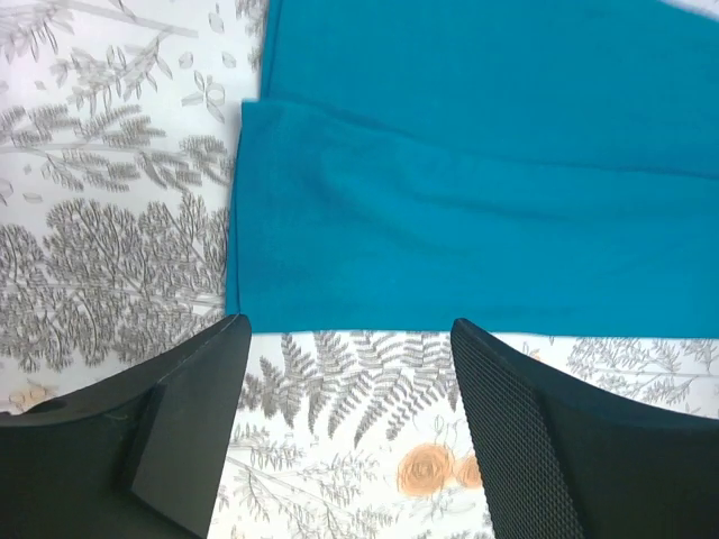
Which one is more in the foreground, the spot at x=146, y=252 or the teal shirt at pixel x=472, y=202? The spot at x=146, y=252
Distance of the spot at x=219, y=122 from the lens? No need to be exact. About 0.20 metres
Give me the depth of the spot at x=502, y=428. No need to be exact. About 0.10 metres
Give me the depth of the spot at x=629, y=352. No need to be exact. About 0.31 metres
How far back from the lens is the spot at x=392, y=180? No need to be exact. About 0.23 metres
Let me know the depth of the spot at x=253, y=60. No need to be exact. About 0.20 metres
